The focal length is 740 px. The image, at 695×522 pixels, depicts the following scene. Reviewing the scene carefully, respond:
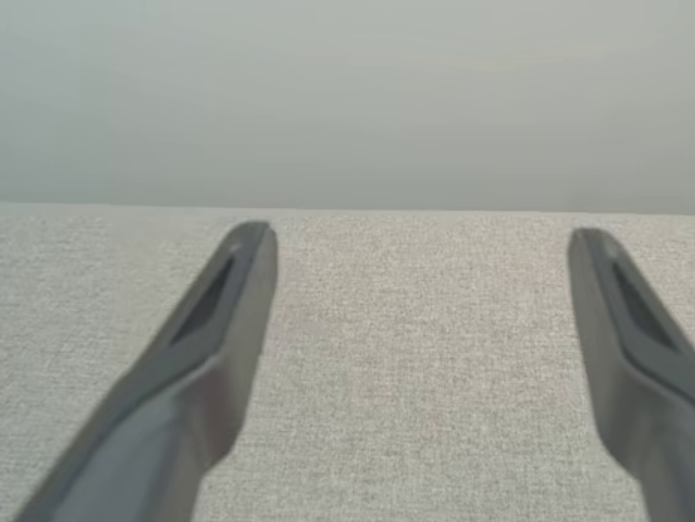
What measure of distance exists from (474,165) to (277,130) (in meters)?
0.178

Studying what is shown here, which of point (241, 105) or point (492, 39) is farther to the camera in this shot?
point (241, 105)

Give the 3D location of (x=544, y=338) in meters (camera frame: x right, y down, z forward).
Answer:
(0.096, 0.038, 0.360)

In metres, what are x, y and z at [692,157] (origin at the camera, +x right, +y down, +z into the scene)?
(0.287, -0.085, 0.588)

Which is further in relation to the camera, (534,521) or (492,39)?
(492,39)

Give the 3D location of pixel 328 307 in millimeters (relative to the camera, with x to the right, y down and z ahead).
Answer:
(-10, 23, 383)

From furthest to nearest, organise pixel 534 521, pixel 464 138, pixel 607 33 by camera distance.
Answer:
pixel 464 138
pixel 607 33
pixel 534 521

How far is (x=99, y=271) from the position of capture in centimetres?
41.7

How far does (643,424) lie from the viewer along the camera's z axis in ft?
0.258

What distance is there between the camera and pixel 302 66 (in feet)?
1.972

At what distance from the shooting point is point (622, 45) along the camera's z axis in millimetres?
536

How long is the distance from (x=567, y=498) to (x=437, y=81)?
378mm

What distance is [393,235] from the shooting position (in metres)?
0.439

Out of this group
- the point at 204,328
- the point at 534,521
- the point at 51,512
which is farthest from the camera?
the point at 534,521

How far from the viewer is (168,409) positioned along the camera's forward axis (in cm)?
8.1

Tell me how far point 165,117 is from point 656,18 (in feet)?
1.396

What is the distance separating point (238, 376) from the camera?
0.091 meters

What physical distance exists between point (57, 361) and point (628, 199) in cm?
47.7

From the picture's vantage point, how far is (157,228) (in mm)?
460

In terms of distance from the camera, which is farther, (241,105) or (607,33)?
(241,105)

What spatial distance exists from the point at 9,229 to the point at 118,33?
233 mm

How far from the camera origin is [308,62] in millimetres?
598

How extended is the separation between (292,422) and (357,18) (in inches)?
13.90
